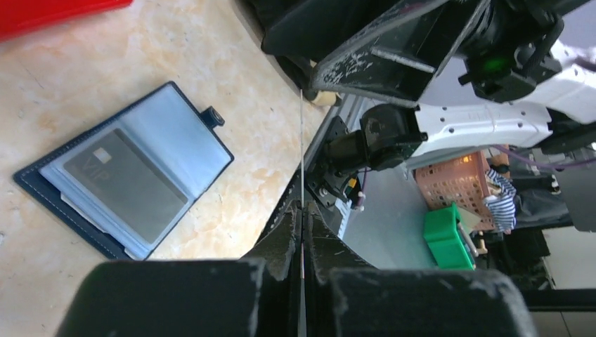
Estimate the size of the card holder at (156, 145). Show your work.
True size ≈ 15.3 cm
Opposite edges: (70, 227), (185, 97)
Apparent size = sqrt((185 - 70)^2 + (227 - 97)^2) = 174 px
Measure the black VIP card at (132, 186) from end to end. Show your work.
True size ≈ 8.5 cm
Opposite edges: (88, 146), (170, 220)
Apparent size = sqrt((170 - 88)^2 + (220 - 146)^2) = 110 px
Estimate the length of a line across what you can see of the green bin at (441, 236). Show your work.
True size ≈ 7.8 cm
Opposite edges: (429, 246), (460, 237)
Apparent size = sqrt((460 - 429)^2 + (246 - 237)^2) = 32 px
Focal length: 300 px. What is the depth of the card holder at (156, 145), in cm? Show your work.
Distance = focal length * true size / apparent size = 300 * 15.3 / 174 = 26.4 cm
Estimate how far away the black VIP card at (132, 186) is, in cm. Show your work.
Distance = focal length * true size / apparent size = 300 * 8.5 / 110 = 23.2 cm
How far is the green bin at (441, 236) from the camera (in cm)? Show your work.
Distance = focal length * true size / apparent size = 300 * 7.8 / 32 = 73.1 cm
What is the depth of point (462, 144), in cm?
43.9
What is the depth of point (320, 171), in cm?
47.1
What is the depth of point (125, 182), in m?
0.24
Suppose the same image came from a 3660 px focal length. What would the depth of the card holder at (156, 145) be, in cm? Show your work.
Distance = focal length * true size / apparent size = 3660 * 15.3 / 174 = 321.8 cm
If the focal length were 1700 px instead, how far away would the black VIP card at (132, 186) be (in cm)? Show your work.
Distance = focal length * true size / apparent size = 1700 * 8.5 / 110 = 131.4 cm
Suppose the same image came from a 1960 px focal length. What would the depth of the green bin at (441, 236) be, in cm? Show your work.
Distance = focal length * true size / apparent size = 1960 * 7.8 / 32 = 477.8 cm
